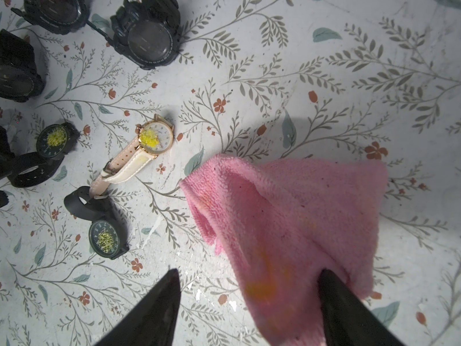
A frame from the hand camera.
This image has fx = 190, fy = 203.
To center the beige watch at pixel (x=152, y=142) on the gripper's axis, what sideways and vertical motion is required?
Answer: Left by 9.7 centimeters; up by 2.7 centimeters.
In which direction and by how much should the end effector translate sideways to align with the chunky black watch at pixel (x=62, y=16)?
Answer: Left by 22.1 centimeters.
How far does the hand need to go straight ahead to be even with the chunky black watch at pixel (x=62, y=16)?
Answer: ~20.8 centimeters.
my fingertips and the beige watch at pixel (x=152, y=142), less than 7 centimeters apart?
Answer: No.
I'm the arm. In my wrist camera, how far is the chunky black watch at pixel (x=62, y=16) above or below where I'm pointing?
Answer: Up by 13.6 centimeters.
